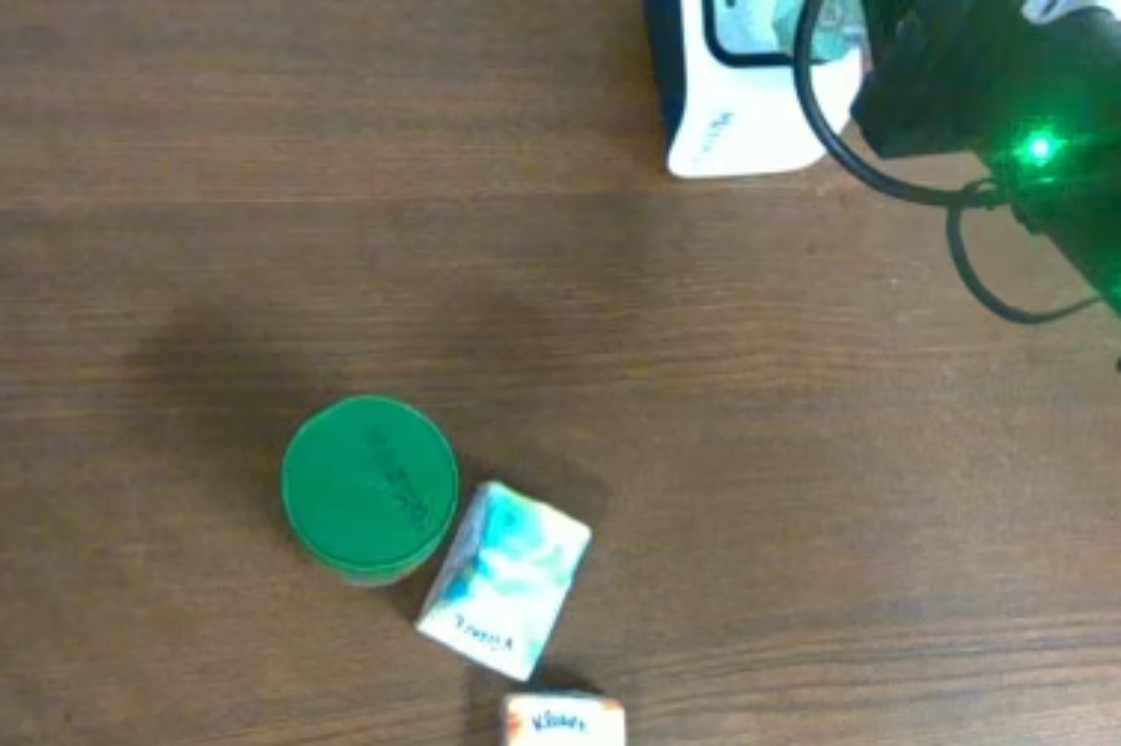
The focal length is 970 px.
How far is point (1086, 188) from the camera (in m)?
0.298
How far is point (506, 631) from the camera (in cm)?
41.6
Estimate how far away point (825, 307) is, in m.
0.507
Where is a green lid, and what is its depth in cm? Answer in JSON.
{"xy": [370, 477], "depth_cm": 36.3}
